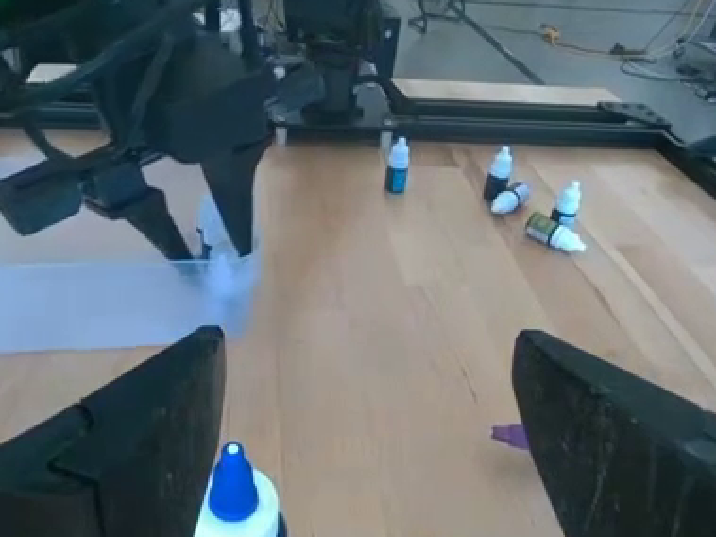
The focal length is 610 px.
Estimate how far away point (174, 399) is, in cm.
8.0
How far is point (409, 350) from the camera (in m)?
0.384
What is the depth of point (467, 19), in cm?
408.9
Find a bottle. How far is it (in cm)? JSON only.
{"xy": [550, 233], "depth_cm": 48.6}
